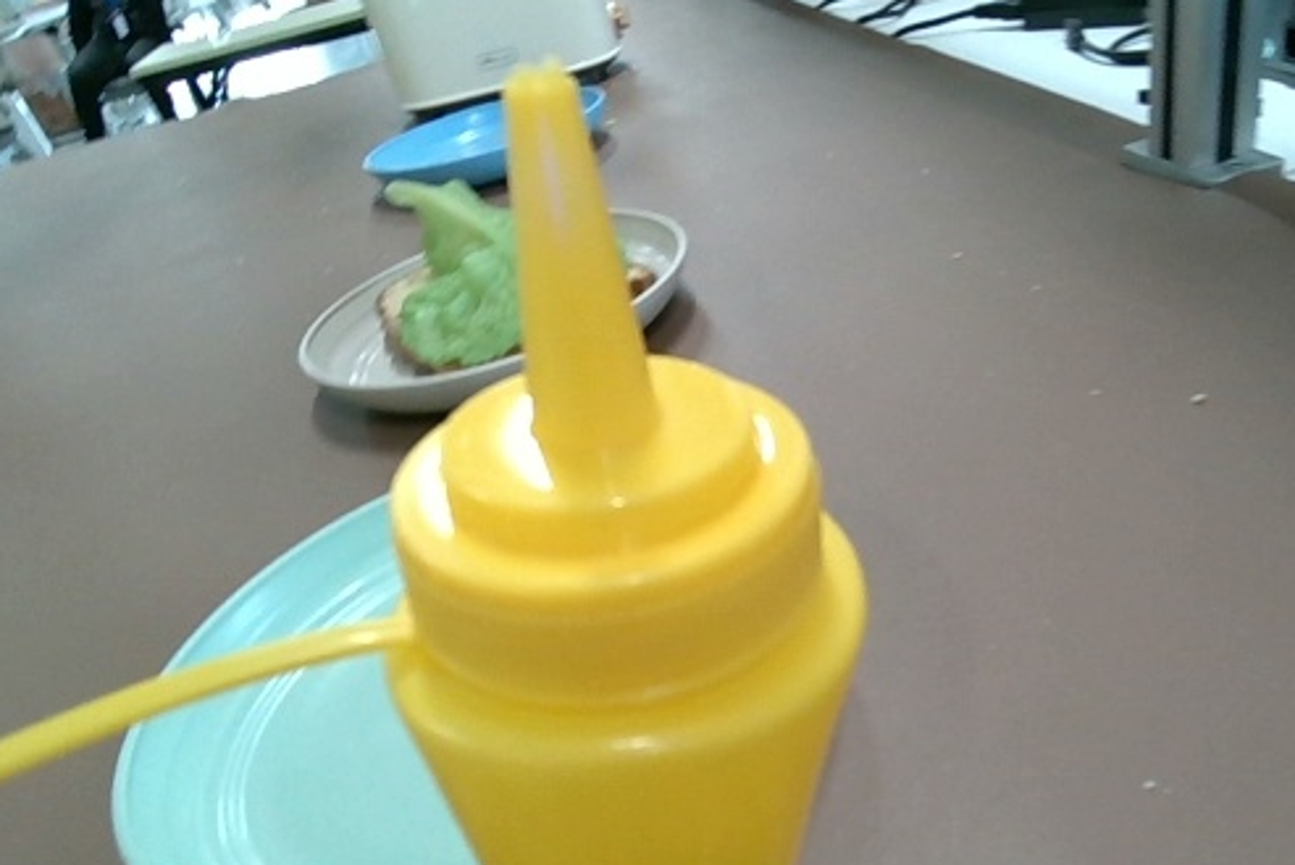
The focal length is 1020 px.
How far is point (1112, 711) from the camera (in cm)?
25.4
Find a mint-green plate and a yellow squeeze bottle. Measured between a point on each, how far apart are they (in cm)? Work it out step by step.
Mint-green plate: pixel (282, 816), depth ~ 27.0 cm
Yellow squeeze bottle: pixel (621, 677), depth ~ 7.8 cm
Gap in the image plane ~ 13.3 cm
Depth gap = 27.0 - 7.8 = 19.2 cm
Straight-line distance = sqrt(gap in the image plane**2 + depth gap**2) = sqrt(13.3**2 + 19.2**2) = 23.4 cm
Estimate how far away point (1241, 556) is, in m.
0.29
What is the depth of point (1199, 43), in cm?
47.4
